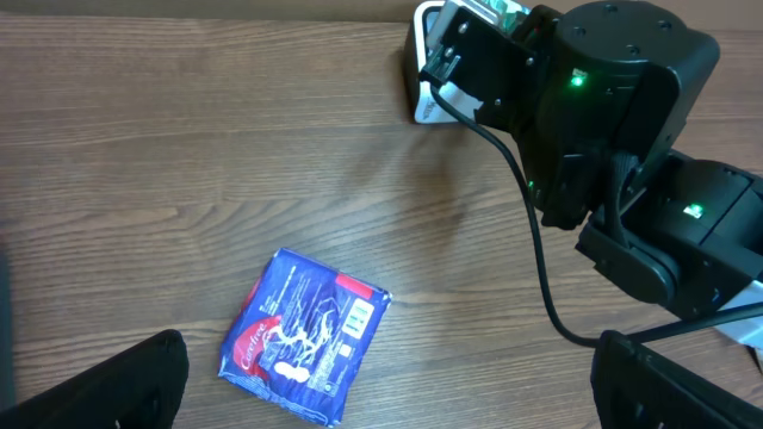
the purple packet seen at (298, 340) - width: 117 mm
